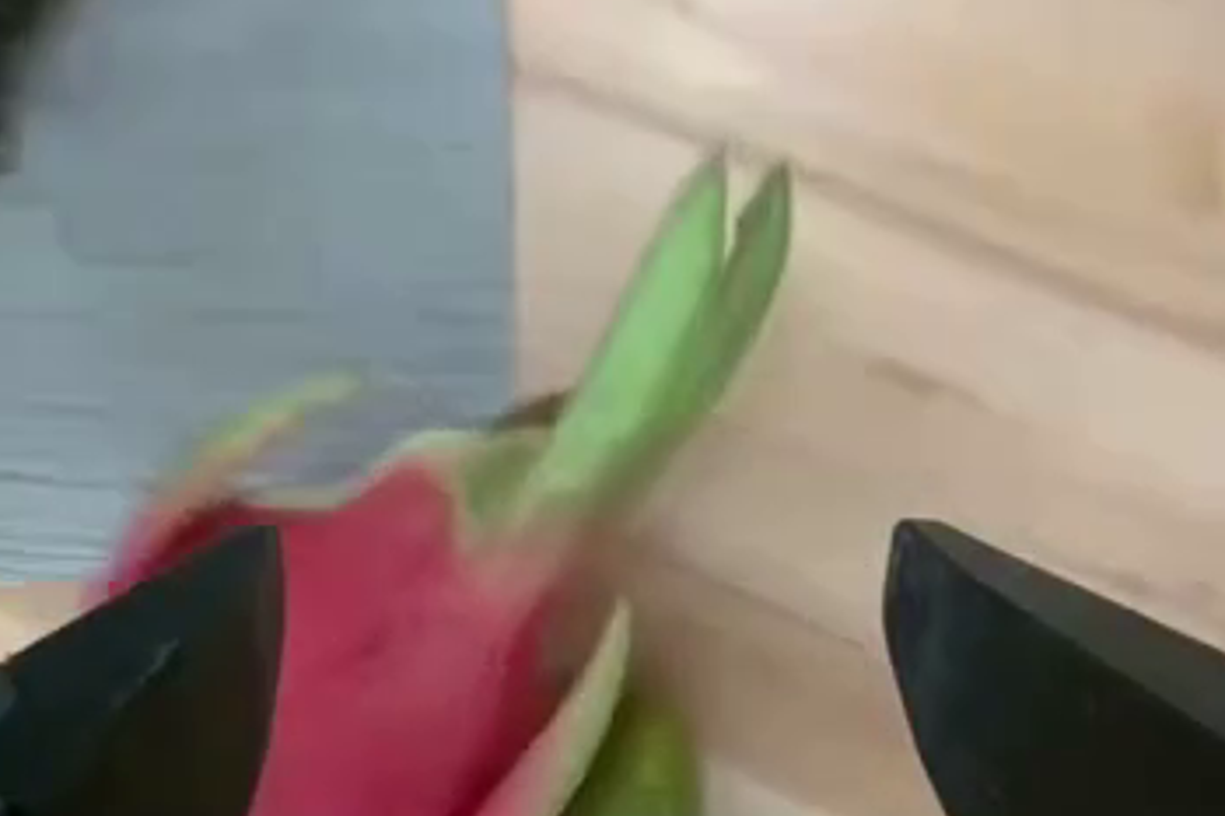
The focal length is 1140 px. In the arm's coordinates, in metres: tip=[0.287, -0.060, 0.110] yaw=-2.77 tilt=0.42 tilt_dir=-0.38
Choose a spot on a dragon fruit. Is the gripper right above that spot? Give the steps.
Dragon fruit: at (400, 688)
Going straight down, the gripper lands at: (716, 433)
Offset right in the picture ≈ -0.042 m
Offset up in the picture ≈ -0.035 m
Picture right, in the arm's axes = (cos(yaw), sin(yaw)) = (cos(-2.77), sin(-2.77)) = (-0.932, -0.363)
Picture up, in the arm's axes = (-sin(yaw), cos(yaw)) = (0.363, -0.932)
Move = offset right × picture right + offset up × picture up = -0.042 × (-0.932, -0.363) + (-0.035) × (0.363, -0.932) = (0.026, 0.048) m
New position = tip + move = (0.287, -0.060) + (0.026, 0.048) = (0.313, -0.012) m
Distance to move = √(0.026² + 0.048²) = 0.055 m
Lined up (within 0.02 m)? 0.055 ≥ 0.02, so no
